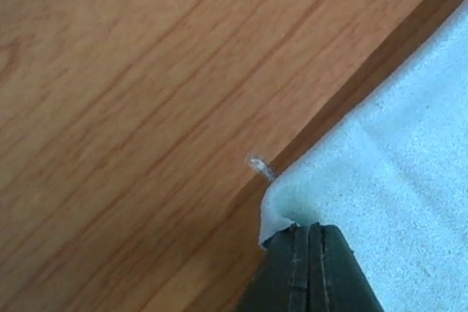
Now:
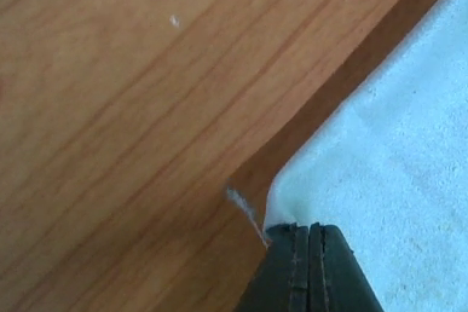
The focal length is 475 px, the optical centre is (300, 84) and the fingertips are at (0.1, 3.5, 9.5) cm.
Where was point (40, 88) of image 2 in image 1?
[59, 49]
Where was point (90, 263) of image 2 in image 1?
[111, 230]
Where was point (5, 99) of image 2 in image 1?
[23, 60]
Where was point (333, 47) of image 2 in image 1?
[362, 11]
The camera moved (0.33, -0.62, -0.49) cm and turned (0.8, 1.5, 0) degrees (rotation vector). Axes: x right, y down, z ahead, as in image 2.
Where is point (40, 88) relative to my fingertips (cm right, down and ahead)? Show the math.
Same point in image 1: (59, 49)
Lens distortion: small
With the camera's turn undone = (59, 49) rotated by (-0.8, -1.5, 0) degrees = (43, 55)
Shift in y = 55 - 88 = -33 px
Pixels from centre = 55 - 84 = -29 px
Depth = (focal length * move down - pixels from centre * move ahead) / shift = (475 * (-0.62) - (-29) * (-0.49)) / (-33) = (-294.5 - 14.21) / (-33) = -308.71 / (-33) = 9.4 cm
Right of the camera = (x - centre x) * depth / focal length = (40 - 300) * 9.4 / 475 = -5.1 cm
Down from the camera = (y - centre y) * depth / focal length = (88 - 84) * 9.4 / 475 = 0.1 cm
Offset = (right, down, depth) - fingertips = (-5.1, 0.1, 9.4) - (0.1, 3.5, 9.5) = (-5.2, -3.4, -0.1) cm
Would closing now pinch that exact spot? no
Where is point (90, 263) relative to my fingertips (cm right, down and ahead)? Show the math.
Same point in image 1: (111, 230)
Lens distortion: small
With the camera's turn undone = (111, 230) rotated by (-0.8, -1.5, 0) degrees = (96, 239)
Shift in y = 239 - 263 = -24 px
Pixels from centre = 239 - 84 = 155 px
Depth = (focal length * move down - pixels from centre * move ahead) / shift = (475 * (-0.62) - 155 * (-0.49)) / (-24) = (-294.5 - (-75.95)) / (-24) = -218.55 / (-24) = 9.1 cm
Right of the camera = (x - centre x) * depth / focal length = (90 - 300) * 9.1 / 475 = -4.0 cm
Down from the camera = (y - centre y) * depth / focal length = (263 - 84) * 9.1 / 475 = 3.4 cm
Offset = (right, down, depth) - fingertips = (-4.0, 3.4, 9.1) - (0.1, 3.5, 9.5) = (-4.1, -0.1, -0.4) cm
Would closing now pinch that exact spot? maybe
